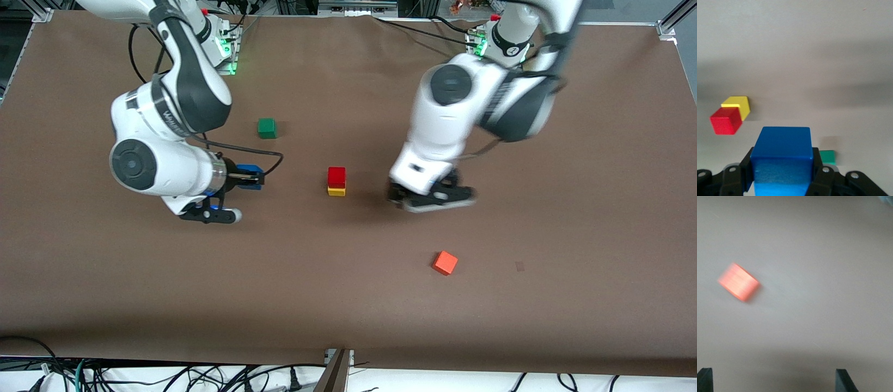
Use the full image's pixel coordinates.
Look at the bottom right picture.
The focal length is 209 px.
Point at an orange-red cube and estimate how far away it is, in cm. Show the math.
Position in the image: (739, 282)
Edges: (730, 293), (748, 272)
Span in the image = sqrt((748 - 730)^2 + (293 - 272)^2) = 28 px
Physical span ≈ 5.1 cm
Depth = focal length * physical span / span in the image = 209 * 5.1 / 28 = 38.1 cm
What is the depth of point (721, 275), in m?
0.445
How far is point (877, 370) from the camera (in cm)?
43.0
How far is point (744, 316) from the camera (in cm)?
43.9
